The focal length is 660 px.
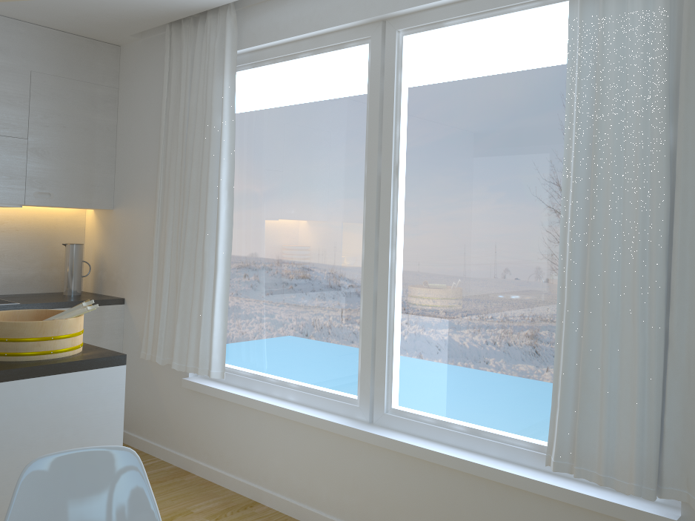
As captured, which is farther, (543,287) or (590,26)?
(543,287)

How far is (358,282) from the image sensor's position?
127 inches

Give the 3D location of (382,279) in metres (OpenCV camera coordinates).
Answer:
(0.17, 0.09, 3.09)

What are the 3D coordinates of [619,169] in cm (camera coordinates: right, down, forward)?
(93, -31, 222)

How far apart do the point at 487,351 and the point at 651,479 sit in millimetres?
806

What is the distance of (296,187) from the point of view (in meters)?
3.52

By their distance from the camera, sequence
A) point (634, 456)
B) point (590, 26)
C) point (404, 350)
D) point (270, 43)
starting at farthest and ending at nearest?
point (270, 43) → point (404, 350) → point (590, 26) → point (634, 456)

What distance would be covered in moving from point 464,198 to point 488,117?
361 millimetres

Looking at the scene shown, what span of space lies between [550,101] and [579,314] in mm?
849

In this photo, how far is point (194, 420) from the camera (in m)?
3.96

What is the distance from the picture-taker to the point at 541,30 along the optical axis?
2579 millimetres

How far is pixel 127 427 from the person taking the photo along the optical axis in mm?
4451

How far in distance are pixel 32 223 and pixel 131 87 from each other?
117 cm

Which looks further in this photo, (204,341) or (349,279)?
(204,341)

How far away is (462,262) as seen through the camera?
284cm

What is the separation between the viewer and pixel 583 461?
2.28 metres

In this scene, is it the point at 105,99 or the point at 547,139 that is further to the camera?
the point at 105,99

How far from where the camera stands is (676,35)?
84.0 inches

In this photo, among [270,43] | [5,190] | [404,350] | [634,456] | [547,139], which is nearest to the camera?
[634,456]

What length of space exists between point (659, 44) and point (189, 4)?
2.56m

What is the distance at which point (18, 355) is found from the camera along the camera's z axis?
2.34 metres

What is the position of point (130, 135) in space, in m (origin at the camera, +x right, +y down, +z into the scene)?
(-1.49, -0.86, 4.45)

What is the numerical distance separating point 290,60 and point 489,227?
1.53 meters
